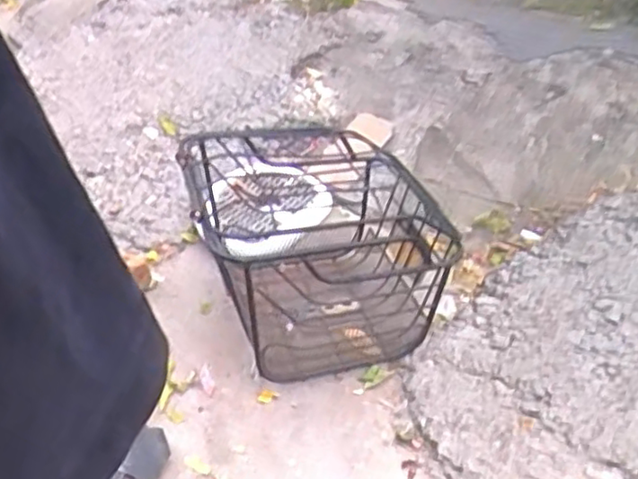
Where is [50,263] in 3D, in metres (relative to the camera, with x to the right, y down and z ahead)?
(-0.076, 0.007, 0.195)

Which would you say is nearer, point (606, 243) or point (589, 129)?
point (606, 243)

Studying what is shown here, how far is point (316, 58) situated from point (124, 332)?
127.7 cm

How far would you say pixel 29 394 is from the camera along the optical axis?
178mm

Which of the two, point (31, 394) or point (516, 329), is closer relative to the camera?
point (31, 394)

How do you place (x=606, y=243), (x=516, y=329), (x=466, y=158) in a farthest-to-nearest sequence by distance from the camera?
1. (x=466, y=158)
2. (x=606, y=243)
3. (x=516, y=329)

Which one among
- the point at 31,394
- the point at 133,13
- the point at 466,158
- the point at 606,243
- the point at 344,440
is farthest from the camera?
the point at 133,13

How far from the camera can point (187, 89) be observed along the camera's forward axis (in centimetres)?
133.9

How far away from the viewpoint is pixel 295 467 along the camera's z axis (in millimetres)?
756

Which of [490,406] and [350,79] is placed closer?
[490,406]

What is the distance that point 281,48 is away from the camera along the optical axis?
1447 mm

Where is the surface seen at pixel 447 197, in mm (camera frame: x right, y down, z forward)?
(229, -75, 1224)

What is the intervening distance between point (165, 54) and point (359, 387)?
0.875 metres

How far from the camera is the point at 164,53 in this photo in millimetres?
1420

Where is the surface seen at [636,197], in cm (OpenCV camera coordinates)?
(49.0, -6.5, 106.7)

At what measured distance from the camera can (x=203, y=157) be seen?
2.915 feet

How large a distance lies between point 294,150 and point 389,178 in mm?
176

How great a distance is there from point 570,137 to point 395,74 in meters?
0.409

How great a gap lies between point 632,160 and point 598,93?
0.209m

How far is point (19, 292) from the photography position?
0.176 m

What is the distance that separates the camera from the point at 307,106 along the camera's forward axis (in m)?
1.327

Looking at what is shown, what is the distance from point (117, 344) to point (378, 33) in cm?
141.1

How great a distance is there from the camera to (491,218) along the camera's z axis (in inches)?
44.39
